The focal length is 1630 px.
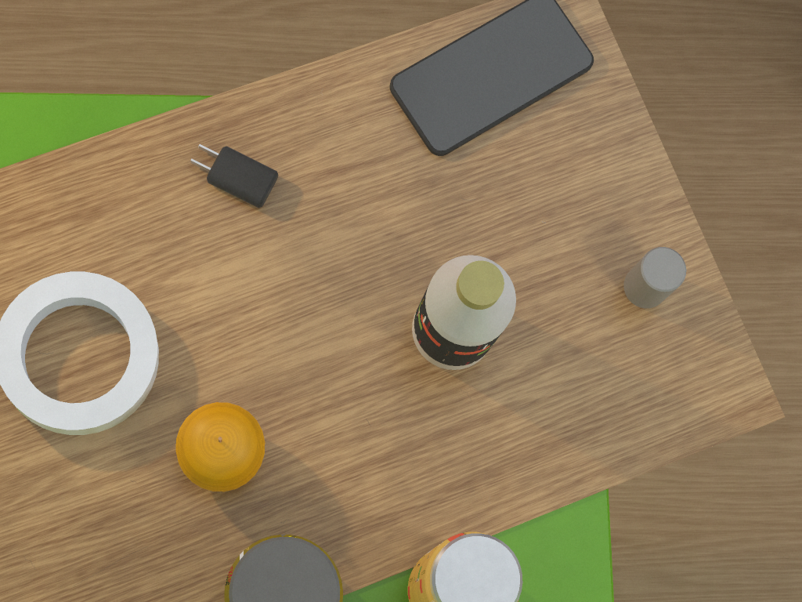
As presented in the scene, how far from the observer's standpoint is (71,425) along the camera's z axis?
1131 millimetres

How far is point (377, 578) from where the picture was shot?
45.34 inches

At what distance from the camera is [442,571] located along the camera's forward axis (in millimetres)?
1027

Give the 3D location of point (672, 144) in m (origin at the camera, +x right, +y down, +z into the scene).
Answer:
(0.327, -0.188, 1.963)

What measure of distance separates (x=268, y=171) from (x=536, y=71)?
222 mm

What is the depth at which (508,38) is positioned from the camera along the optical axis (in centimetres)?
124.8

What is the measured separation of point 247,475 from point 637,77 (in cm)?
102.4

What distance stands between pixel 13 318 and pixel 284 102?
0.850 feet

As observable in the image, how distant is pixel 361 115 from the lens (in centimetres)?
123.0

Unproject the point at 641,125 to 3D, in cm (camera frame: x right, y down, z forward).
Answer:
(18.5, -13.5, 125.1)

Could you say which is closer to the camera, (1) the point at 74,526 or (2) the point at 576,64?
(1) the point at 74,526

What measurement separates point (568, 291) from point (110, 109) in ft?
1.208

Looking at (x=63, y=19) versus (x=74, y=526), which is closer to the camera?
(x=74, y=526)

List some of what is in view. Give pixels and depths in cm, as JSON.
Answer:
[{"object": "phone", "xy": [490, 74], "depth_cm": 124.0}, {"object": "bottle", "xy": [463, 312], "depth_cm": 107.9}]

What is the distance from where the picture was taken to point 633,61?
6.505 ft

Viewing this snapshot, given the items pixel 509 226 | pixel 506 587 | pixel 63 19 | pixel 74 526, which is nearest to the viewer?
pixel 506 587

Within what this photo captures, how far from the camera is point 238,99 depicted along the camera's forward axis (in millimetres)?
1224

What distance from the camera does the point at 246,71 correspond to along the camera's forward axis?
1.930 metres
